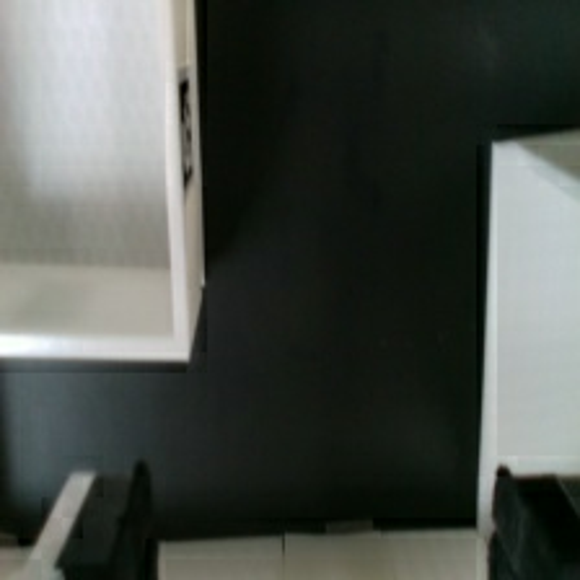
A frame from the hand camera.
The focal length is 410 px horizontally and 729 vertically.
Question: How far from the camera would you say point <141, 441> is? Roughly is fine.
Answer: 0.20 m.

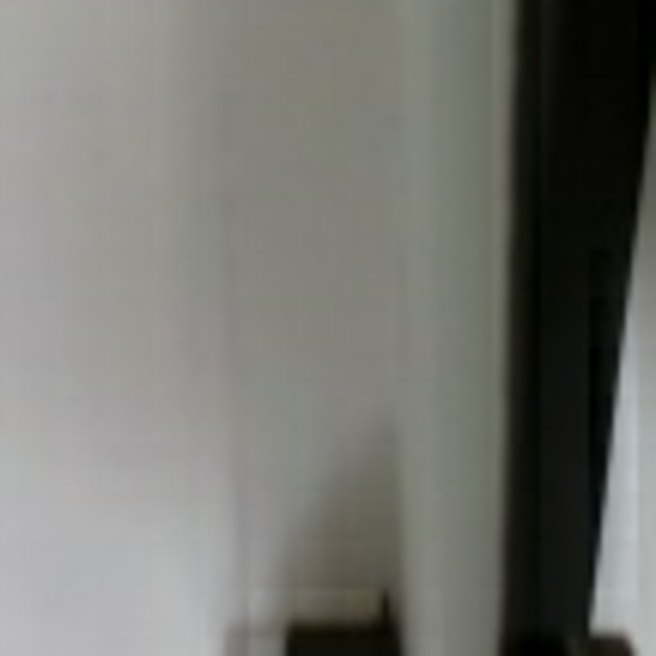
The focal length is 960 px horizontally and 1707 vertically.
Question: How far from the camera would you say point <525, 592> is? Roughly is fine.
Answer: 0.20 m.

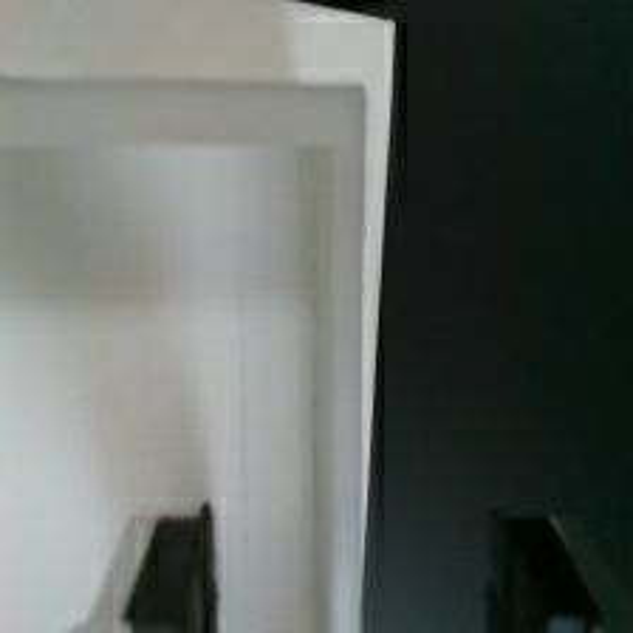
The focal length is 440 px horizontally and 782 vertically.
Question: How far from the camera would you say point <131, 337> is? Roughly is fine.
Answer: 0.17 m.

